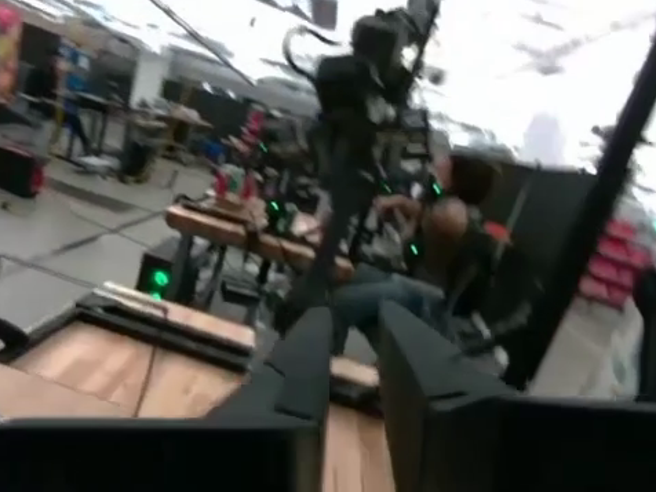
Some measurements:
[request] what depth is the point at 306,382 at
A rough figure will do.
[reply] About 7 cm from the camera.
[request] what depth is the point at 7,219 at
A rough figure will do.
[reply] About 347 cm from the camera.
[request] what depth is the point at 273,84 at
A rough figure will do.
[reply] About 541 cm from the camera.
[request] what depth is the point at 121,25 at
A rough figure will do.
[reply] About 502 cm from the camera.
